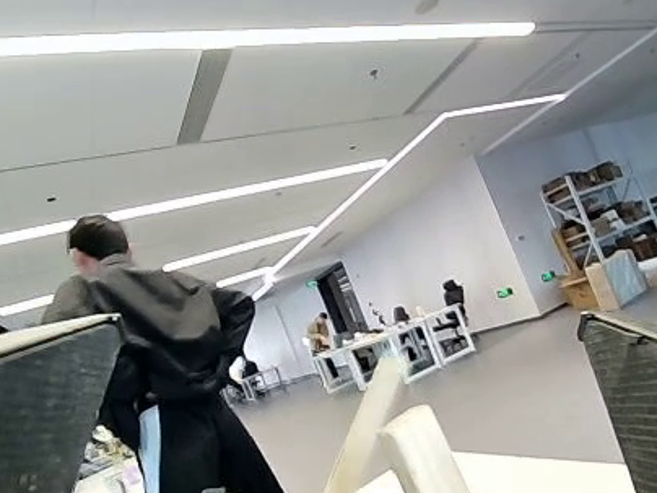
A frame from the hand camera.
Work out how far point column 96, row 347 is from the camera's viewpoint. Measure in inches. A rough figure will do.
3 inches
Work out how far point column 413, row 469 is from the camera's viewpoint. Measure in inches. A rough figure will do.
11 inches
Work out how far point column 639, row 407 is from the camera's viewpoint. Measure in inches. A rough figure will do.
3 inches
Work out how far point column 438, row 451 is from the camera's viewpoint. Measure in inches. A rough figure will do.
11 inches
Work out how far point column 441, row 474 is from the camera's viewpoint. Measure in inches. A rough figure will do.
11 inches
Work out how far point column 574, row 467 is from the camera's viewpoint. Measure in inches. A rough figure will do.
24 inches
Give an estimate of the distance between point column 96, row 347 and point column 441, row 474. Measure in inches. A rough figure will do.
10 inches
